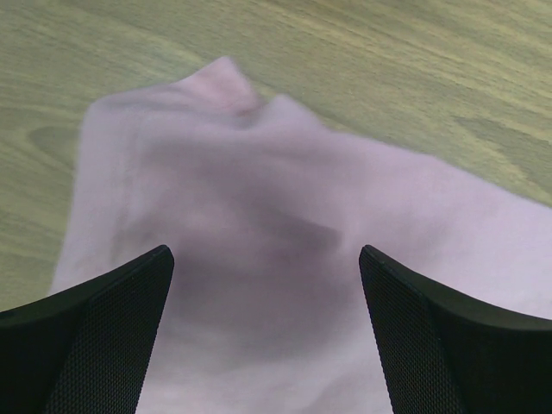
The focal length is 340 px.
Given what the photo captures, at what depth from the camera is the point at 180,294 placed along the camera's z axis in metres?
0.164

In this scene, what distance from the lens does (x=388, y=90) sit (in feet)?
0.541

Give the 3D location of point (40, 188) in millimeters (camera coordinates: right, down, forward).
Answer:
(-112, -11, 157)

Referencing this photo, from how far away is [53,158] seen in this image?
15.5cm

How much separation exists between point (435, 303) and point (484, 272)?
127mm

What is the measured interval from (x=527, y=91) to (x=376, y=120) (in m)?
0.081

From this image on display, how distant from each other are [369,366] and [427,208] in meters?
0.092

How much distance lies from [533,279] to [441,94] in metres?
0.116

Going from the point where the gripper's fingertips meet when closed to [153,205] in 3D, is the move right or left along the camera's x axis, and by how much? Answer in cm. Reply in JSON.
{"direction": "left", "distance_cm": 5.2}

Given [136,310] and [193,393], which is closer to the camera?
[136,310]

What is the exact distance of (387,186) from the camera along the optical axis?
0.172 metres

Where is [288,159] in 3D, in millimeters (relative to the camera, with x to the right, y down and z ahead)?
(5, -25, 160)

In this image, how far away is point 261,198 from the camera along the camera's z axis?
0.518ft

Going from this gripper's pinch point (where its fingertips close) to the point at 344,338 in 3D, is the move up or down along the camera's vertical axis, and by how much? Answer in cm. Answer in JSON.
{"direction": "down", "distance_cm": 4.7}

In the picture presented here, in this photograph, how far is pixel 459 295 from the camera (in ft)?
0.293

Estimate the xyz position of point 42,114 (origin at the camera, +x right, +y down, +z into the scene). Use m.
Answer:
(-0.107, -0.044, 0.152)

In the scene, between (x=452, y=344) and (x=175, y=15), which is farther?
(x=175, y=15)

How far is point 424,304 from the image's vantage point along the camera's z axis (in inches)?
3.31

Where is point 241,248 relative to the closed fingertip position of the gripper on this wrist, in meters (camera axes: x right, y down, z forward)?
(-0.011, -0.001, 0.012)

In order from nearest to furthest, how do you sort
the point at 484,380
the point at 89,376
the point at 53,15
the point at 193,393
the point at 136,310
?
the point at 484,380 → the point at 89,376 → the point at 136,310 → the point at 53,15 → the point at 193,393

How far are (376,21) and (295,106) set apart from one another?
56 mm

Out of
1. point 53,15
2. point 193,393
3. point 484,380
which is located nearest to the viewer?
point 484,380

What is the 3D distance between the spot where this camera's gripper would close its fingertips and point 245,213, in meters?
0.022

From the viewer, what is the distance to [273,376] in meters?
0.175

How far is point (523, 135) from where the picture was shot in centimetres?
17.5

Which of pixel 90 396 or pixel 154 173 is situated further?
pixel 154 173

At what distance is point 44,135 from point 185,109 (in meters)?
0.066
